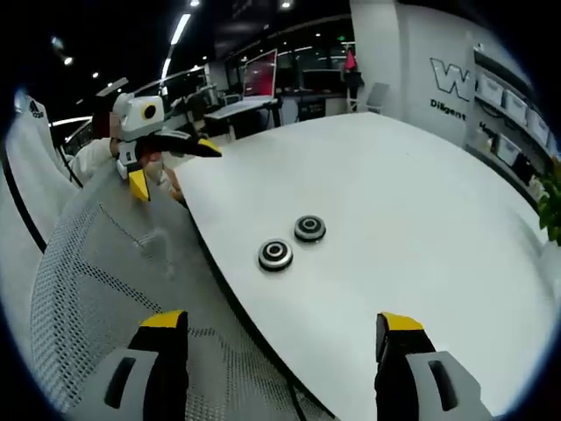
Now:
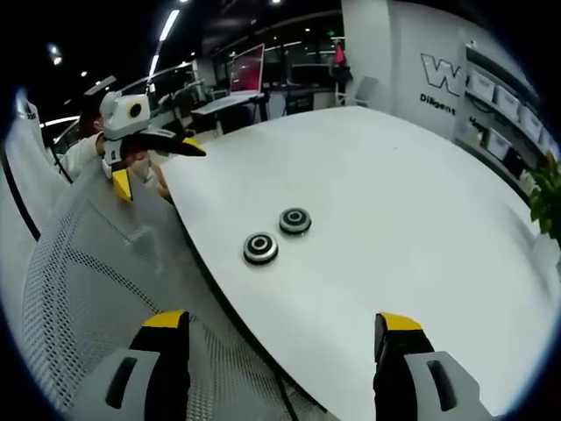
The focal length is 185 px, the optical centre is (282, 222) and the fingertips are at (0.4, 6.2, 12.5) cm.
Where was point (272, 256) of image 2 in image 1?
[287, 263]
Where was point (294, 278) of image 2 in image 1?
[308, 285]
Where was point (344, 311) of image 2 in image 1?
[354, 318]
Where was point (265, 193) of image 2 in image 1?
[279, 199]
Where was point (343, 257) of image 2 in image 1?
[356, 265]
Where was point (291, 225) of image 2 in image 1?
[306, 233]
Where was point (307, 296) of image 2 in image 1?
[320, 303]
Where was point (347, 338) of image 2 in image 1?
[356, 343]
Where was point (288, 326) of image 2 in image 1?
[301, 333]
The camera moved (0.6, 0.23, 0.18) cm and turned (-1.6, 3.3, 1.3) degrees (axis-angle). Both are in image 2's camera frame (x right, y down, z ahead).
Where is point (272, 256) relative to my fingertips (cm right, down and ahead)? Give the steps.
In image 1: (287, 263)
Lens distortion: small
With the camera's turn undone = (287, 263) rotated by (1.6, -3.3, -1.3) degrees = (277, 258)
Parallax in x = 277 − 272 = 5 px, too small to triangulate
Depth ≈ 22.0 cm
Right of the camera = (x − centre x) × depth ÷ focal length = (272 − 282) × 22.0 ÷ 185 = -1.2 cm
Down from the camera = (y − centre y) × depth ÷ focal length = (256 − 222) × 22.0 ÷ 185 = 4.0 cm
Offset = (right, down, depth) − fingertips = (-1.2, 4.0, 22.0) − (0.4, 6.2, 12.5) = (-1.6, -2.2, 9.5) cm
Between the fingers? no
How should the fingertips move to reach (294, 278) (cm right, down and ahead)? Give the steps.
In image 1: (308, 285)
Lens distortion: small
With the camera's turn undone = (308, 285) rotated by (1.6, -3.3, -1.3) degrees = (298, 278)
Parallax in x = 298 − 294 = 4 px, too small to triangulate
Depth ≈ 20.9 cm
Right of the camera ≈ 1.4 cm
Down from the camera ≈ 6.5 cm
Offset = (right, down, depth) − fingertips = (1.4, 6.5, 20.9) − (0.4, 6.2, 12.5) = (1.0, 0.3, 8.4) cm
Between the fingers? no
